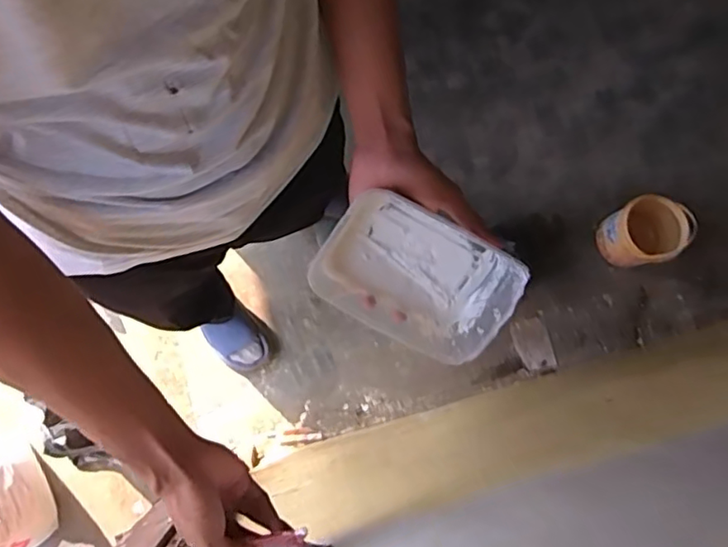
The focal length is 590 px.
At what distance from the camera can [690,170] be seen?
1.60 meters

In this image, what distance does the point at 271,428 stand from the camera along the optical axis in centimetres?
137.8

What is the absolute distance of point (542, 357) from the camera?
1460 millimetres

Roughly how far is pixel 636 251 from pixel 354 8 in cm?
113.9

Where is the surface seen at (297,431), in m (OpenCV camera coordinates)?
(-0.152, 0.356, 1.371)

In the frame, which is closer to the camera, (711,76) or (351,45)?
(351,45)

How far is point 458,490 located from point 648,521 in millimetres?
258

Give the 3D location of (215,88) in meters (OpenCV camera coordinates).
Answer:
(-0.096, -0.119, 0.369)

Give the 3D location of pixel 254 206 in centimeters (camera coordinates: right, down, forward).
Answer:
(-9.9, -6.1, 52.4)

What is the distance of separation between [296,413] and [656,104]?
1244 millimetres

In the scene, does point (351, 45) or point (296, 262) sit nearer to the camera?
point (351, 45)

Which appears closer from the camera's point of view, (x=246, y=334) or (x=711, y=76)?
(x=246, y=334)

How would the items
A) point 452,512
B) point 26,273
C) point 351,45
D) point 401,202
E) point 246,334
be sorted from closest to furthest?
1. point 26,273
2. point 351,45
3. point 401,202
4. point 452,512
5. point 246,334

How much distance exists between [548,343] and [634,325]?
220 mm

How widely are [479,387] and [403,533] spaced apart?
839 mm

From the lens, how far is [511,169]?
150.1 centimetres

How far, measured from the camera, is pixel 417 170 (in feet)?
1.67

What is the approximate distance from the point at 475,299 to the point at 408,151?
155 millimetres

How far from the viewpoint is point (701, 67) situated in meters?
1.61

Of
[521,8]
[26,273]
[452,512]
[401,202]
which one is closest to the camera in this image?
[26,273]

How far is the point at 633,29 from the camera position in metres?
1.60

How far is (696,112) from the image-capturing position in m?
1.61

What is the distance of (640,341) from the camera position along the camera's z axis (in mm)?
1477
